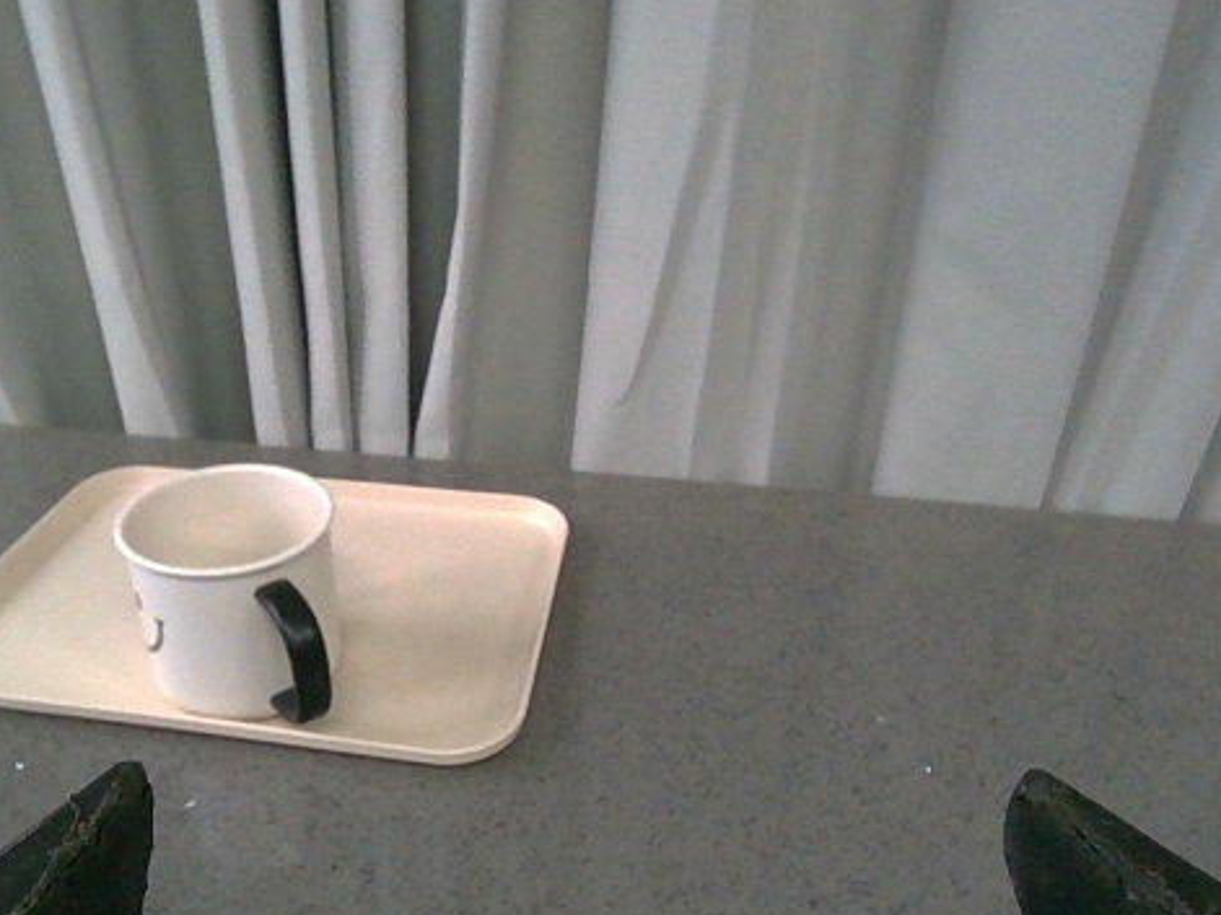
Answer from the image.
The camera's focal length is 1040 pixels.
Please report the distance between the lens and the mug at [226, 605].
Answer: 42.7 centimeters
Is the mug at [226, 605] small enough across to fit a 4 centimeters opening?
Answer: No
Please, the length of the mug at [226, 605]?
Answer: 11.8 centimeters
